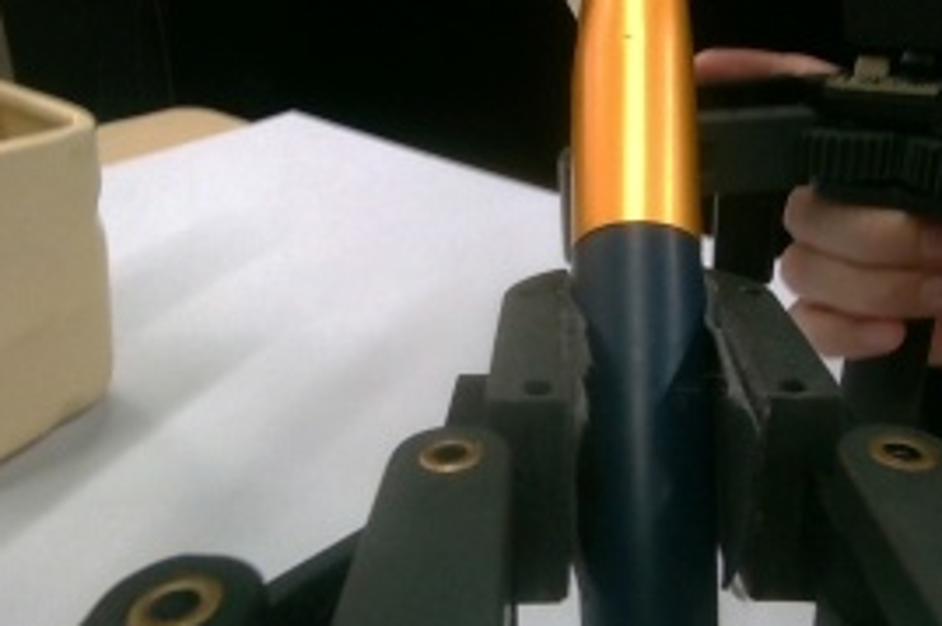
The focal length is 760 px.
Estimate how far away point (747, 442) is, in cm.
6.8
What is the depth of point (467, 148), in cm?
111.1
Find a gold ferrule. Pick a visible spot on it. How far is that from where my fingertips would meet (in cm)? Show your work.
Where the fingertips would meet: at (626, 338), depth: about 11.4 cm
Gold ferrule: at (635, 152), depth: about 8.8 cm
Ahead = object depth - fingertip depth = 8.8 - 11.4 = -2.6 cm
Right of the fingertips: about -0.1 cm
Down from the fingertips: about -2.3 cm
Straight-line distance = sqrt(ahead^2 + right^2 + down^2) = sqrt((-2.6)^2 + (-0.1)^2 + (-2.3)^2) = 3.5 cm
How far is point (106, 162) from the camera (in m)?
0.507
